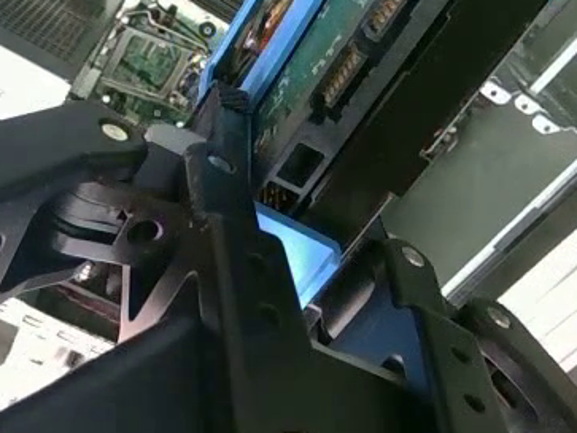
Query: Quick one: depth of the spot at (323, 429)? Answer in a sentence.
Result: The range from the camera to the spot at (323, 429) is 0.071 m.
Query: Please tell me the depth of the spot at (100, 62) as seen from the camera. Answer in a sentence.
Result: Looking through the camera, the spot at (100, 62) is about 0.418 m away.
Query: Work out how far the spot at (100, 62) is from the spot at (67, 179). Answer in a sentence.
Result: The distance from the spot at (100, 62) to the spot at (67, 179) is 0.351 m.
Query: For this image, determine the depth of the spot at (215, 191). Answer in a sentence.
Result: As far as I can tell, the spot at (215, 191) is 0.107 m from the camera.
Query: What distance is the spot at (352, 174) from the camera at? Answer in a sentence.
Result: The distance from the camera to the spot at (352, 174) is 0.128 m.
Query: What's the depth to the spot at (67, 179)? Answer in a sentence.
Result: Relative to the camera, the spot at (67, 179) sits at a depth of 0.095 m.
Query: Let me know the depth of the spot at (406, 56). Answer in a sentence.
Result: The spot at (406, 56) has a depth from the camera of 0.116 m.
